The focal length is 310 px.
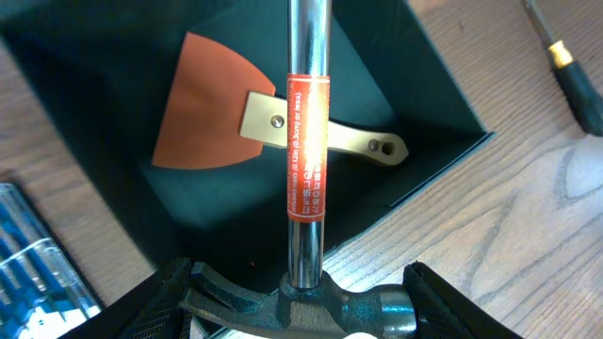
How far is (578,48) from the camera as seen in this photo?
306 mm

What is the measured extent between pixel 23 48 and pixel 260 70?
0.138 m

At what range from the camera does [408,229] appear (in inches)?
9.90

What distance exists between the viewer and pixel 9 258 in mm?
189

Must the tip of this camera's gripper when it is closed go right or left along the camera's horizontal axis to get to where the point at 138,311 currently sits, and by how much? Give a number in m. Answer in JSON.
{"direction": "left", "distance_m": 0.033}

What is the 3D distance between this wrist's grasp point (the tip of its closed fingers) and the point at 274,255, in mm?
130

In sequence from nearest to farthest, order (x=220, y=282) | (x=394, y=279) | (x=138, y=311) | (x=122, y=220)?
(x=138, y=311), (x=220, y=282), (x=122, y=220), (x=394, y=279)

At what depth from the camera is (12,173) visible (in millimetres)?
202

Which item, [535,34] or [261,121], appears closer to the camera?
[261,121]

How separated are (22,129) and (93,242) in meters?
0.091

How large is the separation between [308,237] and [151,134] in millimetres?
184

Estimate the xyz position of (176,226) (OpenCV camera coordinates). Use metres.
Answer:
(-0.089, 0.040, 0.214)

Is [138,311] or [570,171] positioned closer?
[138,311]

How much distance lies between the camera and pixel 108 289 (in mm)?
207

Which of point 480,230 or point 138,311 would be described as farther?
point 480,230

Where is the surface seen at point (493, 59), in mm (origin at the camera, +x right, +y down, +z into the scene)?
(178, -103, 284)

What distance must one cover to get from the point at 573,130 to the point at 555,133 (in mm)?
22

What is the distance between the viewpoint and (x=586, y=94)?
0.282m

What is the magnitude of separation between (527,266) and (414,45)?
0.223 meters

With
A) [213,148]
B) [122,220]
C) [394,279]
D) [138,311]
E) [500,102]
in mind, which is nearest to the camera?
[138,311]

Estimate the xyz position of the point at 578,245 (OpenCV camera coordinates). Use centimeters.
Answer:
(25.5, 7.0, 28.2)

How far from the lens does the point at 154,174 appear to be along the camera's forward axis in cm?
21.7

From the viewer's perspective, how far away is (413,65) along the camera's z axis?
0.667 ft

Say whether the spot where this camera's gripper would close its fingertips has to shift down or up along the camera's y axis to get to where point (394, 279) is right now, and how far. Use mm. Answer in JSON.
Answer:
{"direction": "down", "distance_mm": 54}

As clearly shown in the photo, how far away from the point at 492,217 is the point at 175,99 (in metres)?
0.276

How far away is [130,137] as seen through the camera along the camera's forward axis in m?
0.216

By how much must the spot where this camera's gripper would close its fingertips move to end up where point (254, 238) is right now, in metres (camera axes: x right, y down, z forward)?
(-0.035, 0.017, 0.128)
